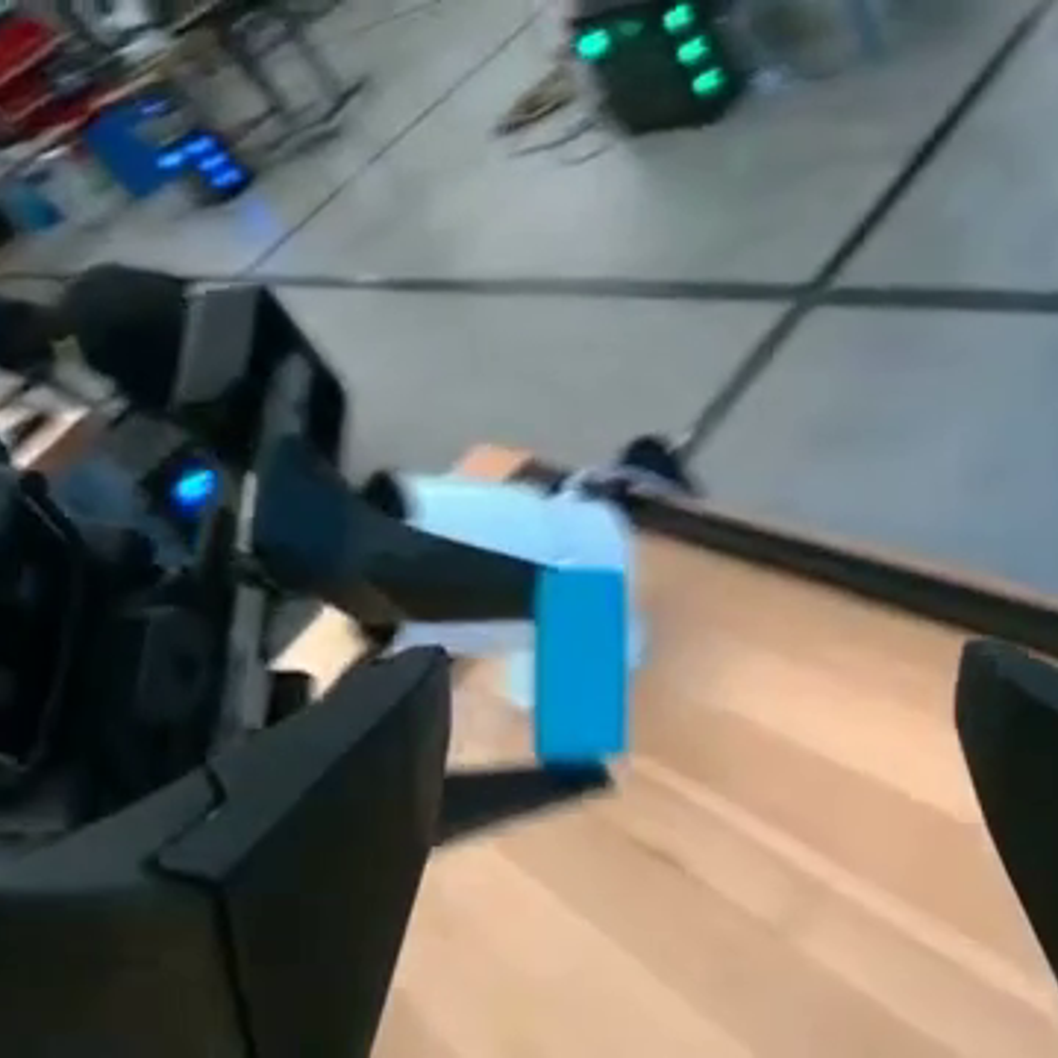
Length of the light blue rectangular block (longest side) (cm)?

About 3.5 cm.

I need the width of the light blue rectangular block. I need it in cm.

About 1.7 cm.

